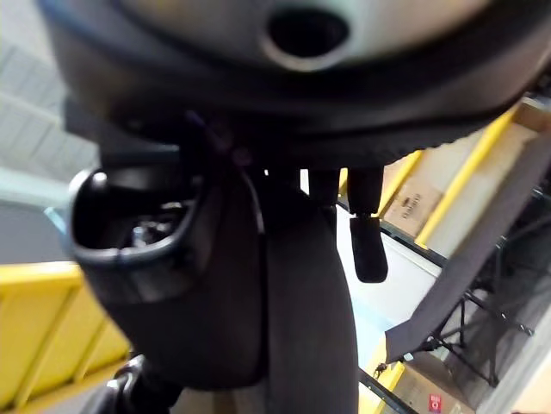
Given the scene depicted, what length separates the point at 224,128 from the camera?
5.7 centimetres

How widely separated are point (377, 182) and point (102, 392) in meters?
0.153

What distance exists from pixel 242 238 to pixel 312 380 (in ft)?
0.145

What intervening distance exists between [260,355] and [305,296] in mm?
19

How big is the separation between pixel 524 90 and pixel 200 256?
0.078 metres

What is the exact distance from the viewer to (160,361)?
0.063 metres

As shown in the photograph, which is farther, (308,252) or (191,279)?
(308,252)

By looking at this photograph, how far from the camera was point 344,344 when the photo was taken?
7.6 centimetres

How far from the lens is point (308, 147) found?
0.060 meters

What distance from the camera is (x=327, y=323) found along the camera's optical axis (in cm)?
7.3

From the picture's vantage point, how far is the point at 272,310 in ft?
0.222

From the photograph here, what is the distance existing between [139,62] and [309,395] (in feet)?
0.292

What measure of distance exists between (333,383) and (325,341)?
0.013 metres

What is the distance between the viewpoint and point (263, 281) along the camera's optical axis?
68 mm

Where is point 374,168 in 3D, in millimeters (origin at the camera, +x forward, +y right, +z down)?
(138, 49, -22)

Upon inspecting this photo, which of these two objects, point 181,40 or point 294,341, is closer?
point 181,40

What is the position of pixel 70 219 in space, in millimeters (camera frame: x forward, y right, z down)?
(51, -41, 2)

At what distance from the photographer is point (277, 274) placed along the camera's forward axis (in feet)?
0.227

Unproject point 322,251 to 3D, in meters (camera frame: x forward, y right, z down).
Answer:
(0.076, 0.012, 0.012)

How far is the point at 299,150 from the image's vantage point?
0.201 feet
